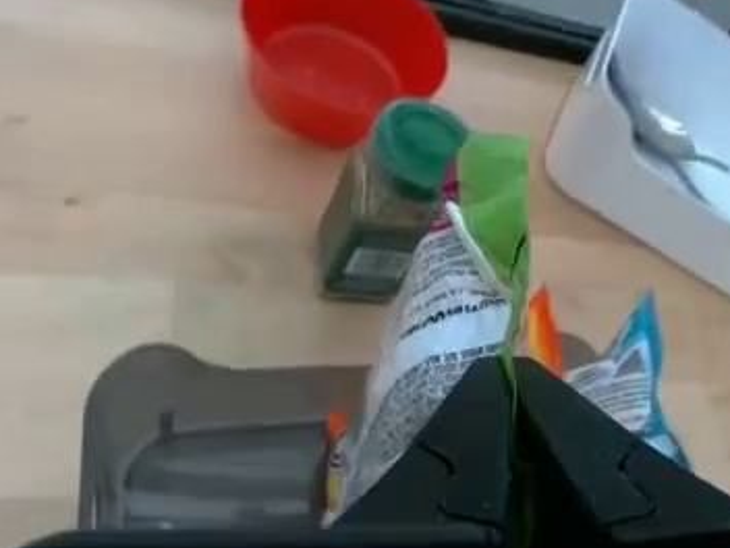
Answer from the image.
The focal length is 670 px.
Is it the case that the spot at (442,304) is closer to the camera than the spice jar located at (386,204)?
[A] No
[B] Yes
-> [B] Yes
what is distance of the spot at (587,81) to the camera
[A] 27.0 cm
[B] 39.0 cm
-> [B] 39.0 cm
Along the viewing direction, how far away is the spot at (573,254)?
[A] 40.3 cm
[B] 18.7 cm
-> [A] 40.3 cm
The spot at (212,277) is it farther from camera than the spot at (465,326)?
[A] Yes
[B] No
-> [A] Yes
